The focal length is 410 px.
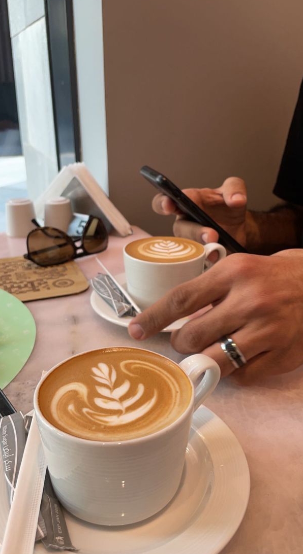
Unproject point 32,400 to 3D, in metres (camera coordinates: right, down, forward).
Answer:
(-0.13, 0.14, 0.45)

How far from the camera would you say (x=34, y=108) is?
3.83ft

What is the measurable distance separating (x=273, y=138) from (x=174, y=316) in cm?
113

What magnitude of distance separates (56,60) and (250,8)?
0.59m

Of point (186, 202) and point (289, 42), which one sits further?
point (289, 42)

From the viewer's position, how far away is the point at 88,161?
1.22m

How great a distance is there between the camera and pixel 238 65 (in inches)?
48.7

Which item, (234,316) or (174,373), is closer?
(174,373)

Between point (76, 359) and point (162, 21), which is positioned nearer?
point (76, 359)

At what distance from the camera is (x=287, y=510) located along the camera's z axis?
1.15 feet

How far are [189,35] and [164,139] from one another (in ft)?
0.93

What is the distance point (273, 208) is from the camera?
1.28m

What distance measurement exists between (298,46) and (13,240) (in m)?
1.11

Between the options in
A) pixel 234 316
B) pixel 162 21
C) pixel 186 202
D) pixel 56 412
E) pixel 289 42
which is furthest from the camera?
pixel 289 42

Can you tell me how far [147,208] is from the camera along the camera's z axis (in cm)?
122

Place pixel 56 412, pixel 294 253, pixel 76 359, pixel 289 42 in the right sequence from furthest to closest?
1. pixel 289 42
2. pixel 294 253
3. pixel 76 359
4. pixel 56 412

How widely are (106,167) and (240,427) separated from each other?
2.84ft

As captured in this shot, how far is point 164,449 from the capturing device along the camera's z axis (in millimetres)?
283

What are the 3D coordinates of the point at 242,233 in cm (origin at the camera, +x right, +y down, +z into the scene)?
(25, -12, 111)

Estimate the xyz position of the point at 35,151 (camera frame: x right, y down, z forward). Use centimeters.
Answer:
(-35, -38, 124)

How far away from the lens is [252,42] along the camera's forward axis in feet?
4.06

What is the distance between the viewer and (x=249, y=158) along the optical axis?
139cm

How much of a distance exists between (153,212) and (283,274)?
2.41 feet
